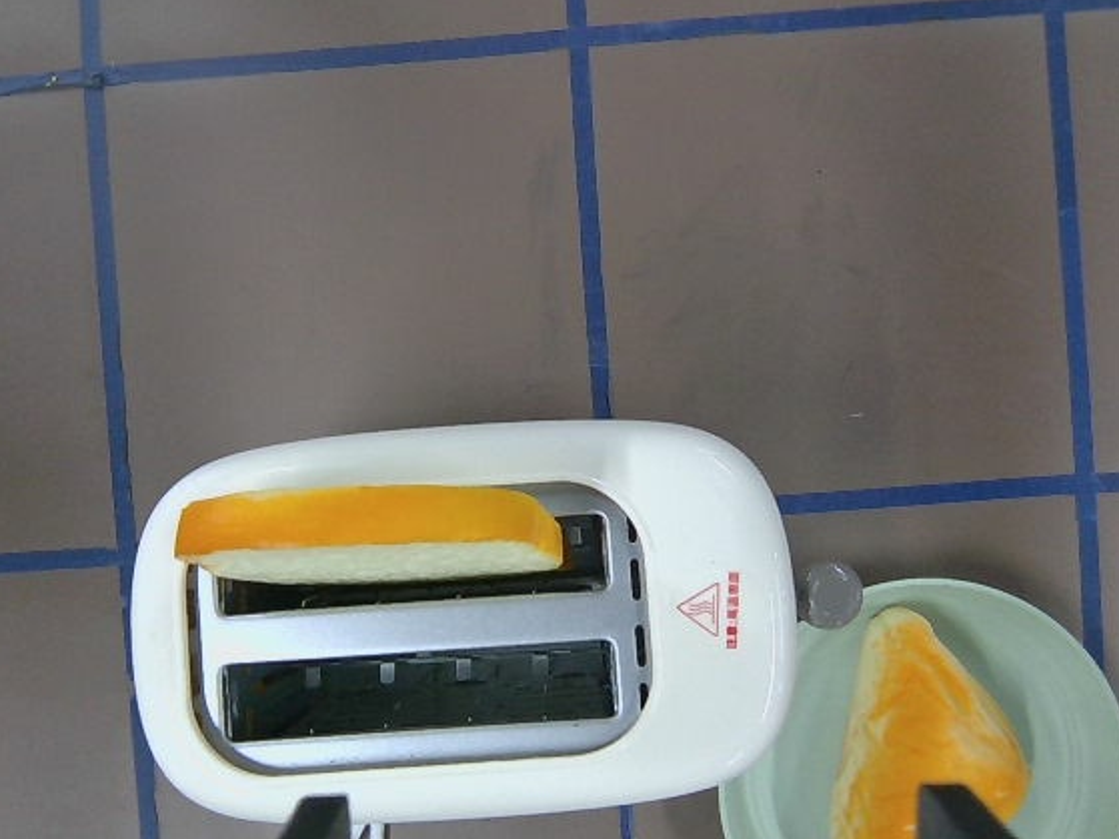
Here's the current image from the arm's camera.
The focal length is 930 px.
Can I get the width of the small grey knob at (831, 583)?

22mm

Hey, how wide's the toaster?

129mm

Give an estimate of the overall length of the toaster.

220mm

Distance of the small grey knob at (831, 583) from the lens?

325mm

